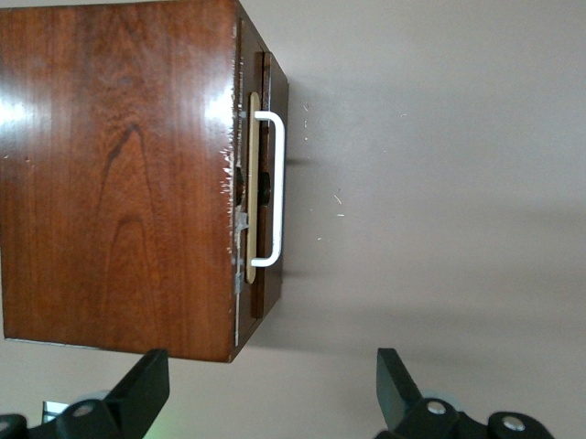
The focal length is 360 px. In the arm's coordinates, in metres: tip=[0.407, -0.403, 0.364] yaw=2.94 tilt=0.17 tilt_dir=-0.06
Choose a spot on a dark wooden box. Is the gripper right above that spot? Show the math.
Dark wooden box: at (120, 175)
Where the gripper would land: (330, 236)
Error right in the image ≈ -0.188 m
Error up in the image ≈ 0.093 m
Image right, in the arm's axes = (cos(yaw), sin(yaw)) = (cos(2.94), sin(2.94)) = (-0.980, 0.200)
Image up, in the arm's axes = (-sin(yaw), cos(yaw)) = (-0.200, -0.980)
Move = error right · image right + error up · image up = -0.188 · (-0.980, 0.200) + 0.093 · (-0.200, -0.980) = (0.166, -0.129) m
New position = tip + move = (0.407, -0.403) + (0.166, -0.129) = (0.573, -0.532) m
Distance to move = √(0.166² + (-0.129)²) = 0.210 m
Lined up (within 0.02 m)? 0.210 ≥ 0.02, so no
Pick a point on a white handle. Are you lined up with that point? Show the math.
White handle: at (276, 187)
Where the gripper would land: (330, 236)
Error right in the image ≈ -0.045 m
Error up in the image ≈ 0.076 m
Image right, in the arm's axes = (cos(yaw), sin(yaw)) = (cos(2.94), sin(2.94)) = (-0.980, 0.200)
Image up, in the arm's axes = (-sin(yaw), cos(yaw)) = (-0.200, -0.980)
Move = error right · image right + error up · image up = -0.045 · (-0.980, 0.200) + 0.076 · (-0.200, -0.980) = (0.029, -0.083) m
New position = tip + move = (0.407, -0.403) + (0.029, -0.083) = (0.436, -0.486) m
Distance to move = √(0.029² + (-0.083)²) = 0.088 m
Lined up (within 0.02 m)? 0.088 ≥ 0.02, so no
